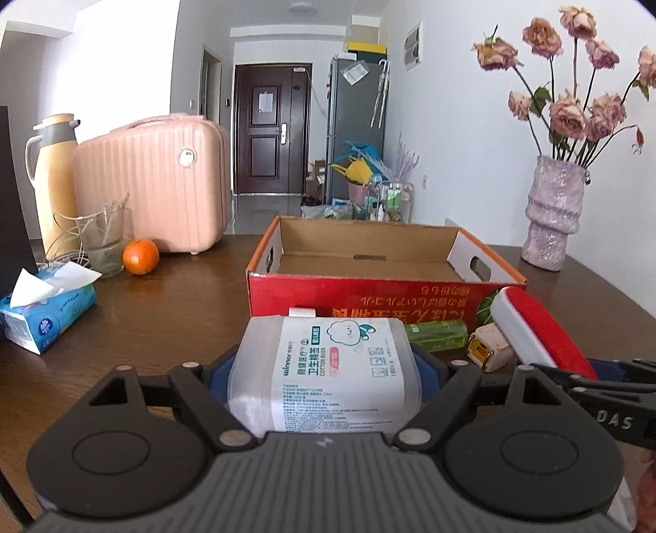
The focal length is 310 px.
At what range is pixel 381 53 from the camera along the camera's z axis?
2.519 meters

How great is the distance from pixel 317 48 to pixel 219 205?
4570 mm

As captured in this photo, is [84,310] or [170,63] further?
[170,63]

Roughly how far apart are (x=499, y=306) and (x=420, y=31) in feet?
7.547

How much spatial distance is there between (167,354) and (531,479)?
0.323 m

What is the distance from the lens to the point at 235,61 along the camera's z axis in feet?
12.154

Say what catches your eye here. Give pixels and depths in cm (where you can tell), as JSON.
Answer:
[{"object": "glass jug", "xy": [102, 242]}, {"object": "clear cotton-bud box", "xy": [328, 373]}, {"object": "tissue pack", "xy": [45, 313]}, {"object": "beige plug", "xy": [490, 350], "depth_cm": 27.3}, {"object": "pink suitcase", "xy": [160, 184], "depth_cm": 44.6}, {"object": "yellow thermos", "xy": [51, 180]}]

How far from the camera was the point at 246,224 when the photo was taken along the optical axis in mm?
3335

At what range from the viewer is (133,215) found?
46.2 centimetres

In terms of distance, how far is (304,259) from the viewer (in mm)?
523

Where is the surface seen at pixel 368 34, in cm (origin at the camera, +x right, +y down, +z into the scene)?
(50.2, -286.0, 282.6)

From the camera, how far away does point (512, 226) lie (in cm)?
99.2

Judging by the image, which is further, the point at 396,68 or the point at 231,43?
the point at 231,43

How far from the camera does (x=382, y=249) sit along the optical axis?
535 mm

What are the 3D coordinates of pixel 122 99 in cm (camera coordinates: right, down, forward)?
(-187.0, -159.8, 200.6)

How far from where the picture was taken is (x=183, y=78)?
2275mm

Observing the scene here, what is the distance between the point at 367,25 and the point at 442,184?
107.84 inches

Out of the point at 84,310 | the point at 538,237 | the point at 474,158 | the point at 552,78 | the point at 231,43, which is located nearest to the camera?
the point at 84,310
